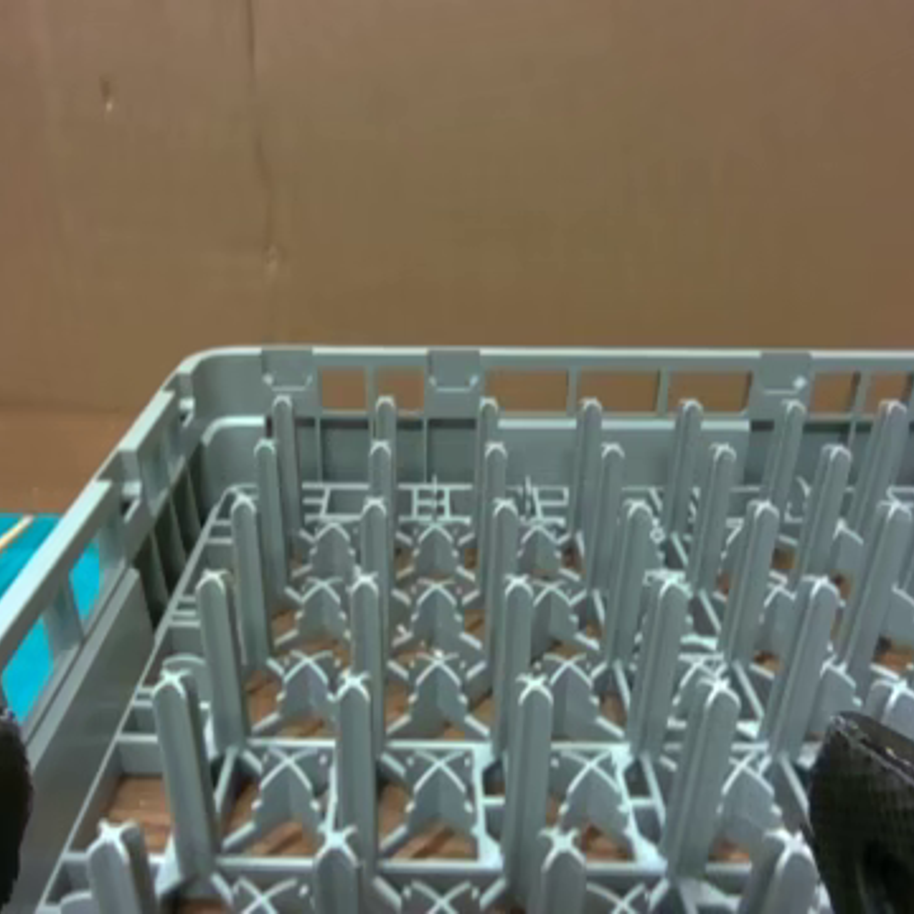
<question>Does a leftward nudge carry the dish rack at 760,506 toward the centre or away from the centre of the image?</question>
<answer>toward the centre</answer>
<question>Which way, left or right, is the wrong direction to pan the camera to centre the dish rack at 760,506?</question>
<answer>left</answer>
